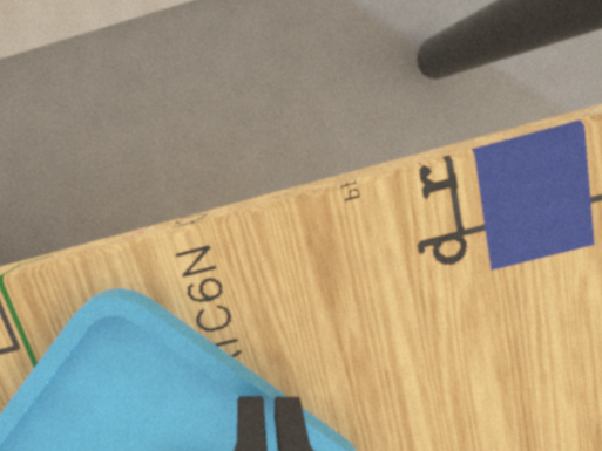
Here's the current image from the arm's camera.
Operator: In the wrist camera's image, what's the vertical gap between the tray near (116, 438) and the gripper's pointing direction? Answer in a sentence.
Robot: In gripper coordinates, the vertical delta from the gripper's pointing axis to the tray is 0.8 inches down.
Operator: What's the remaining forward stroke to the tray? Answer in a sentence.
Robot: The fingertips would draw even with the tray after a forward move of 0.5 inches.
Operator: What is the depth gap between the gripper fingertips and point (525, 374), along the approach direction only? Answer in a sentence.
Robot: To be level with point (525, 374), the gripper must still advance 0.5 inches.
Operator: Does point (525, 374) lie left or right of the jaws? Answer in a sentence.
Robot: Relative to the gripper, point (525, 374) is on the right.
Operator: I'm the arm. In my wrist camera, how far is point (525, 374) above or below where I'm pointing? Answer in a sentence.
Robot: Looking through the wrist camera, the vertical separation between the gripper's forward line and point (525, 374) is 0.2 inches up.
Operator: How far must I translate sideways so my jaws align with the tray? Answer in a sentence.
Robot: The arm's lateral step to align the jaws with the tray is 2.3 inches to the left.
